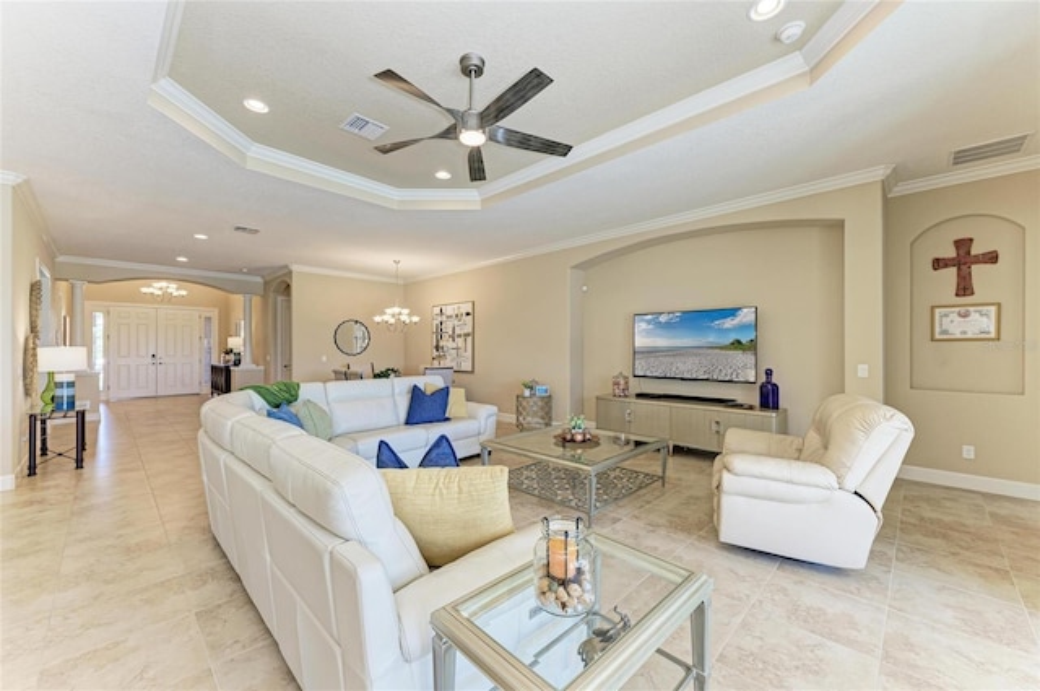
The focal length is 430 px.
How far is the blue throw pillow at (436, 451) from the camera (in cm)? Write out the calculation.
Edges: (419, 464), (459, 463)
True size ≈ 17.6 cm
Size in the image = sqrt((459 - 419)^2 + (464 - 463)^2) = 40 px
Distance from the camera = focal length * true size / size in the image = 430 * 17.6 / 40 = 189.2 cm
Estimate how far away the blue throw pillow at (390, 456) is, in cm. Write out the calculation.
Edges: (376, 464), (407, 464)
True size ≈ 13.2 cm
Size in the image = 407 - 376 = 31 px
Distance from the camera = focal length * true size / size in the image = 430 * 13.2 / 31 = 183.1 cm
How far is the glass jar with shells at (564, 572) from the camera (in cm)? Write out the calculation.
Edges: (564, 516), (564, 616)
True size ≈ 29.7 cm
Size in the image = 616 - 516 = 100 px
Distance from the camera = focal length * true size / size in the image = 430 * 29.7 / 100 = 127.7 cm
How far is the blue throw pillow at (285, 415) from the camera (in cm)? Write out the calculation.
Edges: (266, 411), (303, 425)
True size ≈ 30.9 cm
Size in the image = sqrt((303 - 266)^2 + (425 - 411)^2) = 40 px
Distance from the camera = focal length * true size / size in the image = 430 * 30.9 / 40 = 332.2 cm
